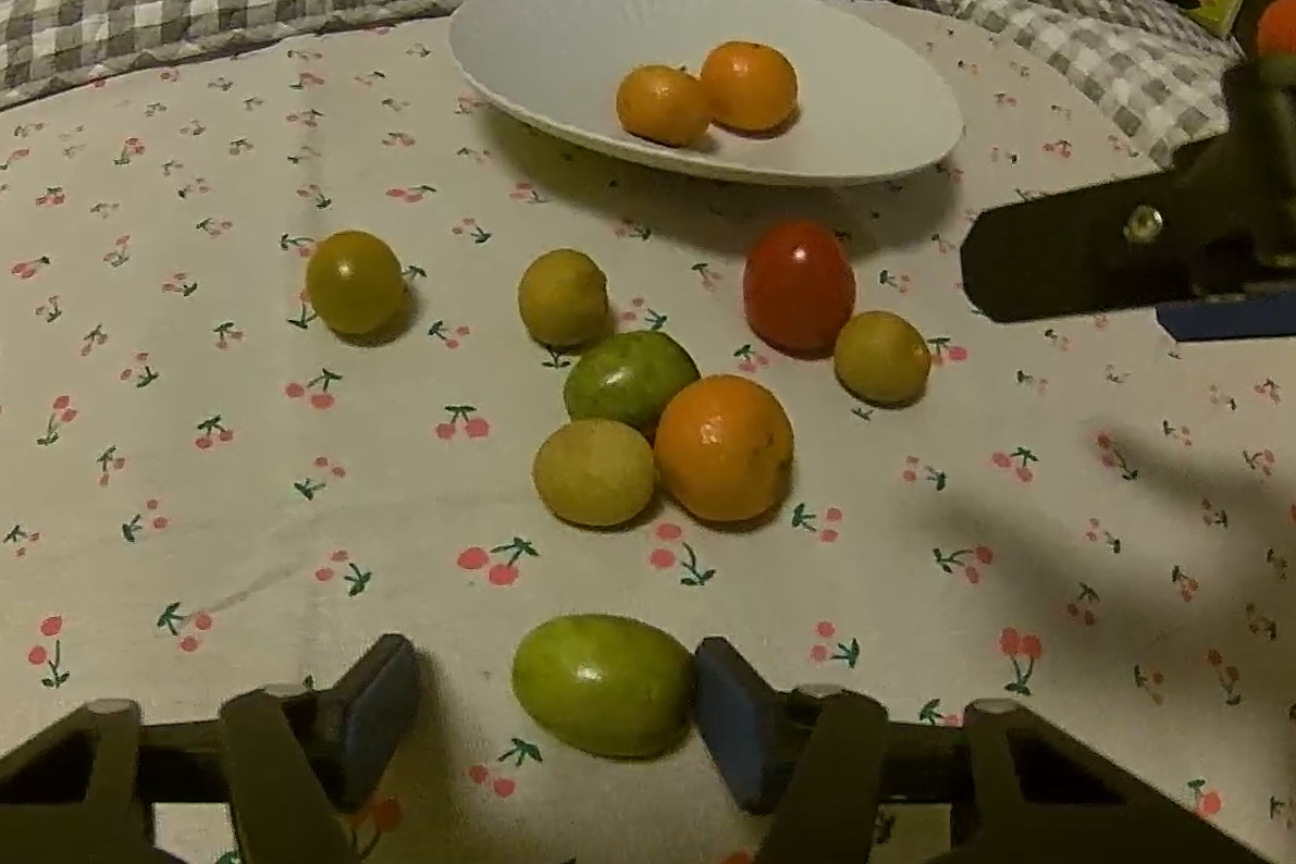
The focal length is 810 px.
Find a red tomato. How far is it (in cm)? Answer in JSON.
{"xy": [799, 282], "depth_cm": 22.0}
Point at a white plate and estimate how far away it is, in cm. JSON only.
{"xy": [895, 91], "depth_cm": 30.6}
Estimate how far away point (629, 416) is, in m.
0.197
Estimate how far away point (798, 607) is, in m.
0.179
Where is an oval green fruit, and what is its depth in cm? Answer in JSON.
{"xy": [606, 684], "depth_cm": 13.9}
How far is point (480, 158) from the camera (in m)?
0.299
